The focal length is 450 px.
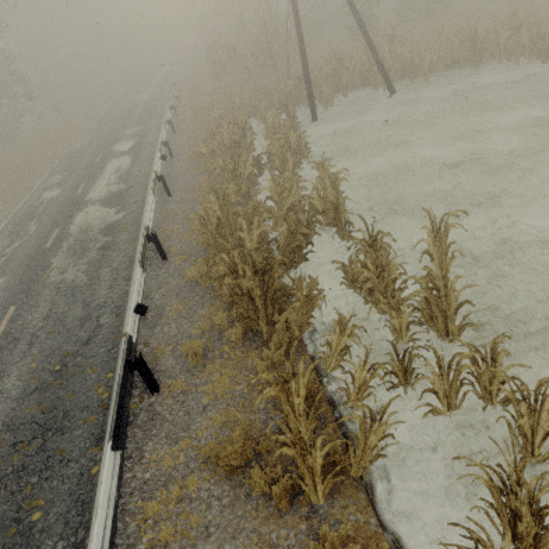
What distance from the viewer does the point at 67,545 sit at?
248 inches

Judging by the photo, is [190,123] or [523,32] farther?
[190,123]

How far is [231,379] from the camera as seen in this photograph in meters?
8.18

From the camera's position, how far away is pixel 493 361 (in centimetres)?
638

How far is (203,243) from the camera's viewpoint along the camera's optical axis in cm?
1265

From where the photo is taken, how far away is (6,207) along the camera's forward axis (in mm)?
22047

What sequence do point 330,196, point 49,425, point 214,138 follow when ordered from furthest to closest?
1. point 214,138
2. point 330,196
3. point 49,425

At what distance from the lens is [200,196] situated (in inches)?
627

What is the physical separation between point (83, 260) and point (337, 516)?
35.2ft

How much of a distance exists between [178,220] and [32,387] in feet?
23.6

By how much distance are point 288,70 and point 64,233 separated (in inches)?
646

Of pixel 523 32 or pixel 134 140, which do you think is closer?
pixel 523 32

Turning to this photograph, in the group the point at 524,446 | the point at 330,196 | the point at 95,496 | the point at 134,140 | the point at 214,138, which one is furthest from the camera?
the point at 134,140

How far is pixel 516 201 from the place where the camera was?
11405mm

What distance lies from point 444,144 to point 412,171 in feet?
6.33

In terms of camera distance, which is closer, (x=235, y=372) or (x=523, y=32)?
(x=235, y=372)

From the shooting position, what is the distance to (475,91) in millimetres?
17891

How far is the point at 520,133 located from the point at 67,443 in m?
14.8

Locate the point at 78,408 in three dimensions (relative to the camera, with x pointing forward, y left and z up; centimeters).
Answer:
(837, 368, -246)

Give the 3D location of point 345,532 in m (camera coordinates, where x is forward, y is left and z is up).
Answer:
(5.76, -0.82, -3.05)

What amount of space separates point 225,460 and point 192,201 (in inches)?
428
